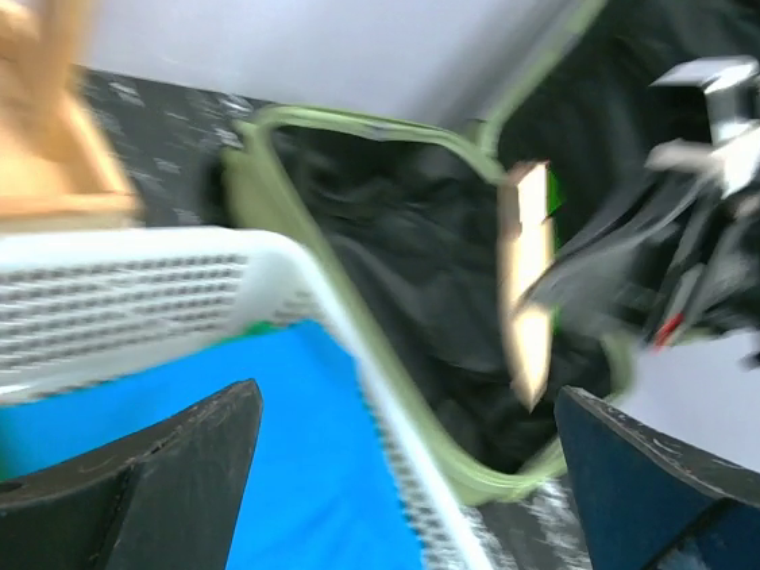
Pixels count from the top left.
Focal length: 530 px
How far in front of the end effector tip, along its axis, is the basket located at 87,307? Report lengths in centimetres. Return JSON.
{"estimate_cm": 14.4}
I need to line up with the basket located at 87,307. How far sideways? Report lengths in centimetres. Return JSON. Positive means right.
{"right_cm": -21.1}
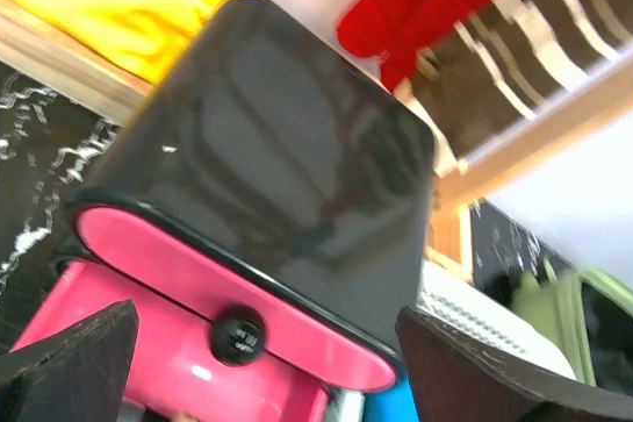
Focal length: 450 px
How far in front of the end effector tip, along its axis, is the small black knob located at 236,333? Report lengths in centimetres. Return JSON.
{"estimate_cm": 3.0}
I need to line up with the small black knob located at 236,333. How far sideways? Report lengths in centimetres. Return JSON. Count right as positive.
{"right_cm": -1.7}
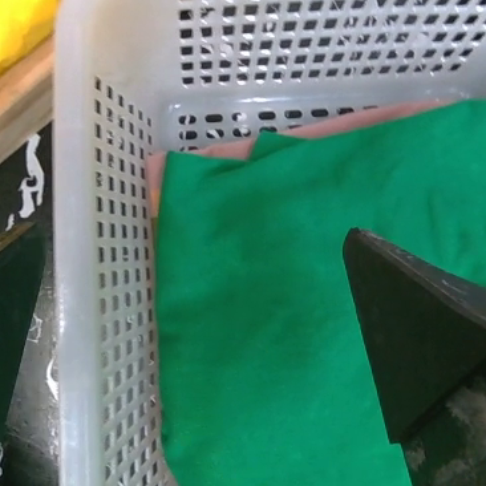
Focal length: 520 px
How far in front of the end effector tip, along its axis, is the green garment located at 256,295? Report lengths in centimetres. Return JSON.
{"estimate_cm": 2.6}
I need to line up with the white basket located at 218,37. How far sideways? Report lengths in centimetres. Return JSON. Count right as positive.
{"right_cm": 0.8}
